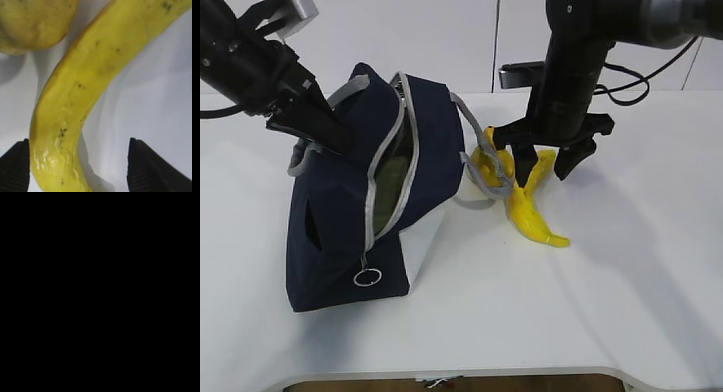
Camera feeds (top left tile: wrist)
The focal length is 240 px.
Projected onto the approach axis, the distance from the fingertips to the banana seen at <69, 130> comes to 3 cm.
